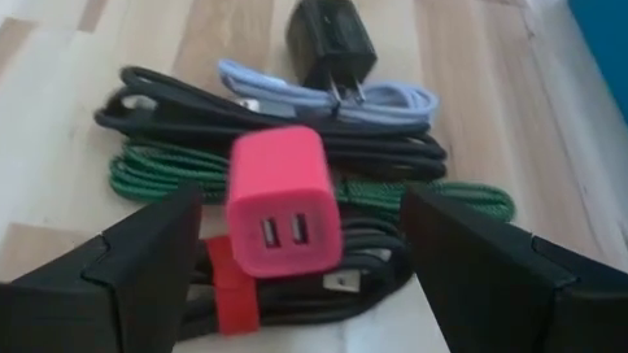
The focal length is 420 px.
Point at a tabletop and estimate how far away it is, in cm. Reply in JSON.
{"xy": [0, 59], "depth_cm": 19.9}
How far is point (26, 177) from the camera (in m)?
0.171
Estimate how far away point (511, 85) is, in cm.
24.2
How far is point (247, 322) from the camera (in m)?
0.141
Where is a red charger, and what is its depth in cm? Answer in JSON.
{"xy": [280, 201], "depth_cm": 12.3}
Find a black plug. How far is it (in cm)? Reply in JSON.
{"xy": [330, 43], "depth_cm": 19.4}
